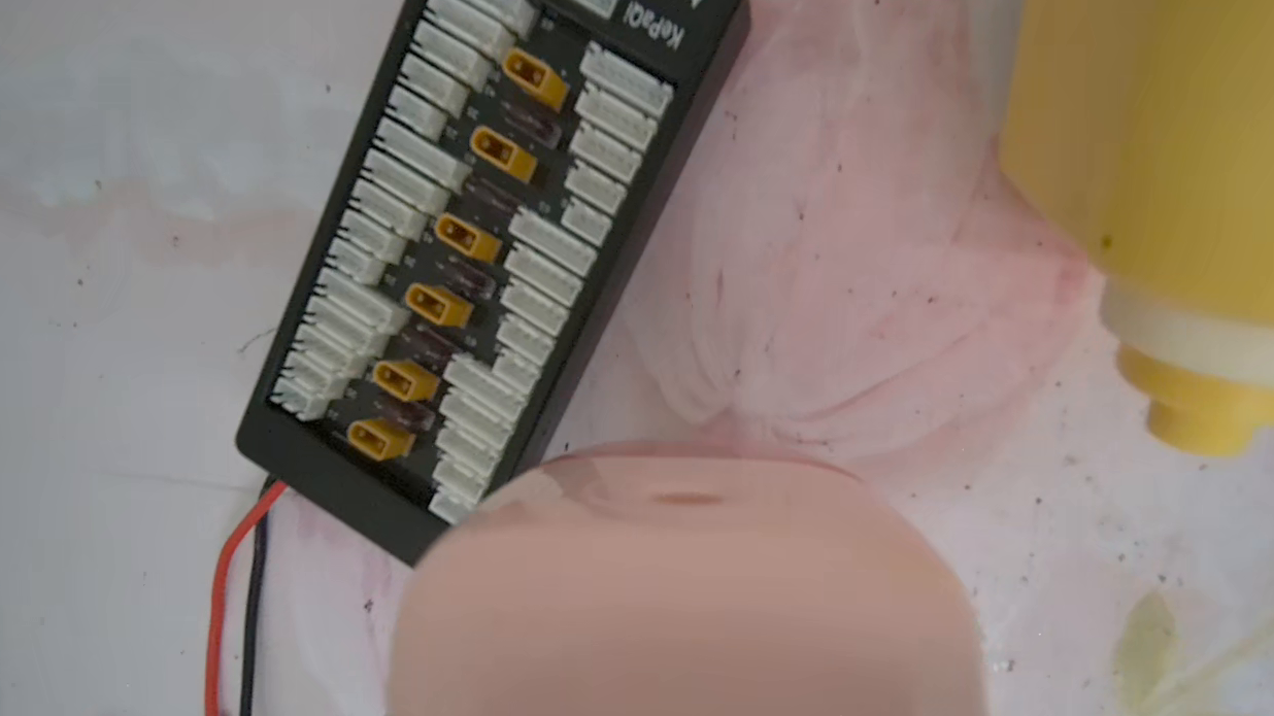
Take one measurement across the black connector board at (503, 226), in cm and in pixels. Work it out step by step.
Real size ≈ 6.9 cm
Opposite edges: (347, 152), (624, 285)
Size in pixels = sqrt((624 - 347)^2 + (285 - 152)^2) = 307 px
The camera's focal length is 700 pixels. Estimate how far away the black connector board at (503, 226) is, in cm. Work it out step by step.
Depth = focal length * real size / size in pixels = 700 * 6.9 / 307 = 15.7 cm
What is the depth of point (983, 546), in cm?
16.1
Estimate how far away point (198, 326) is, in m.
0.191
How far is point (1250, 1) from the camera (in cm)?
7.2
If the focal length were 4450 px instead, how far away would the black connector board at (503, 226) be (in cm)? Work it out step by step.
Depth = focal length * real size / size in pixels = 4450 * 6.9 / 307 = 100.0 cm
